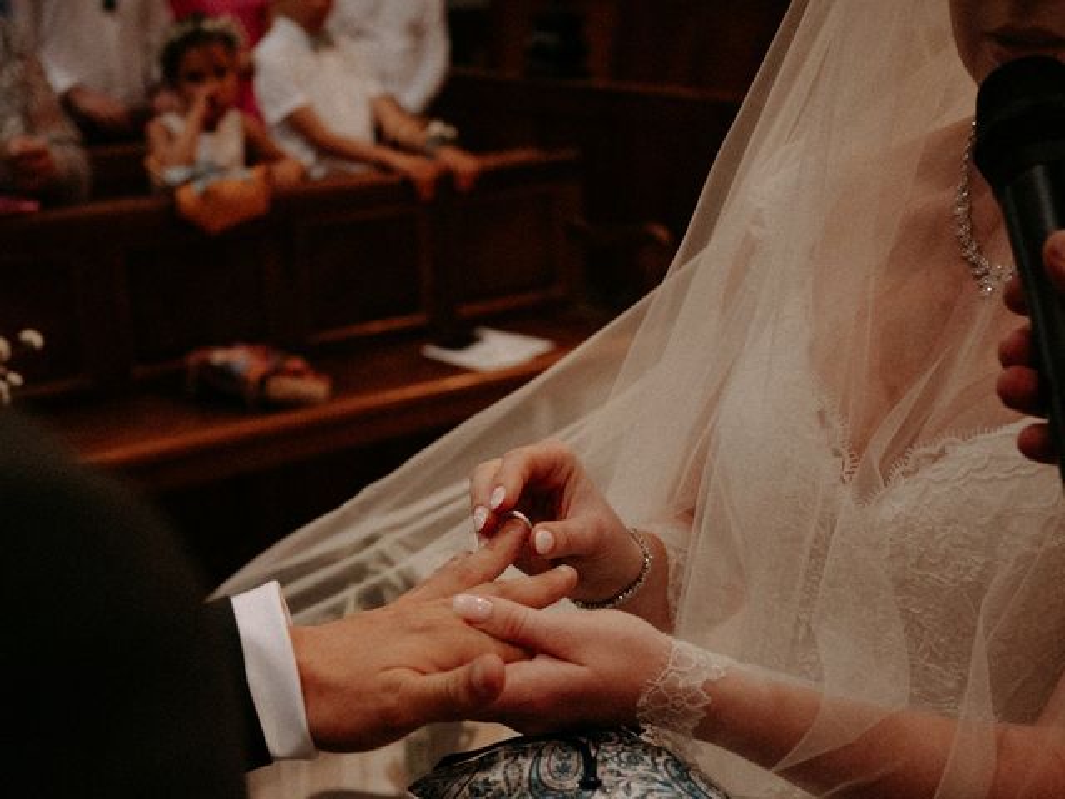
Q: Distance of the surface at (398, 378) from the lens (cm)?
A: The depth is 313.5 cm.
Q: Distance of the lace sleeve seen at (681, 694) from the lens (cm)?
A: The depth is 137.9 cm.
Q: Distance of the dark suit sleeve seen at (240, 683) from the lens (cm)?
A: The depth is 132.8 cm.
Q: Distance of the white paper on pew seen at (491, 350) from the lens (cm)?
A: The depth is 325.3 cm.
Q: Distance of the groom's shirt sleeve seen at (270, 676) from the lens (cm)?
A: The depth is 134.6 cm.
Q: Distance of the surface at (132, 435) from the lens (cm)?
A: The depth is 285.4 cm.
